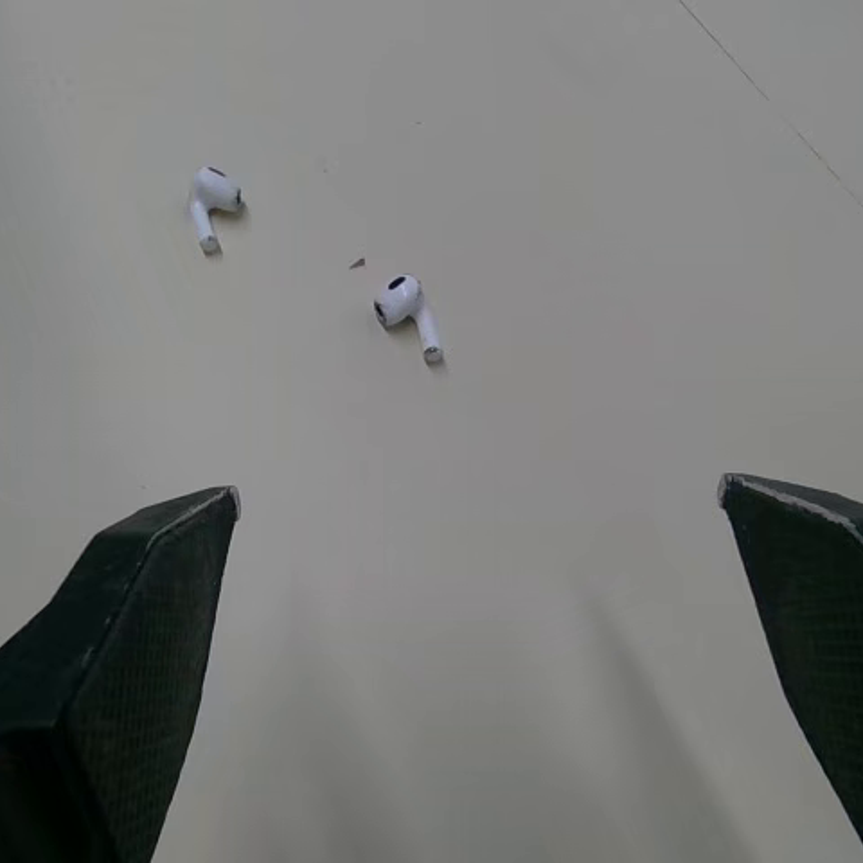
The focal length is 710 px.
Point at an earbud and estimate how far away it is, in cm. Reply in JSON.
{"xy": [214, 193], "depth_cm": 23.3}
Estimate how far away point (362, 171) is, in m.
0.258
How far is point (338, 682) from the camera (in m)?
0.147
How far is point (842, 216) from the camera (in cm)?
28.3
